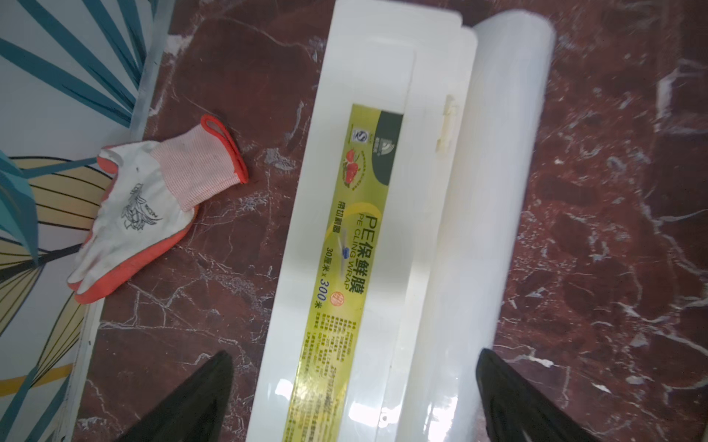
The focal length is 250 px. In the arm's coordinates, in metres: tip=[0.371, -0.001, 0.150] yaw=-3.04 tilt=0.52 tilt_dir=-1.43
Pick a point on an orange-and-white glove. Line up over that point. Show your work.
Orange-and-white glove: pixel (146, 210)
Going straight down, the gripper lands at: (354, 320)
Offset right in the image ~ -0.192 m
Offset up in the image ~ 0.066 m
Image right, in the arm's axes = (cos(yaw), sin(yaw)) = (cos(-3.04), sin(-3.04)) = (-0.995, -0.101)
Image up, in the arm's axes = (-sin(yaw), cos(yaw)) = (0.101, -0.995)
Move = offset right * image right + offset up * image up = -0.192 * (-0.995, -0.101) + 0.066 * (0.101, -0.995) = (0.198, -0.046) m
New position = tip + move = (0.371, -0.001) + (0.198, -0.046) = (0.569, -0.047) m
Distance to move = sqrt(0.198**2 + (-0.046)**2) = 0.203 m
Lined up already (within 0.02 m)? 0.203 >= 0.02, so no
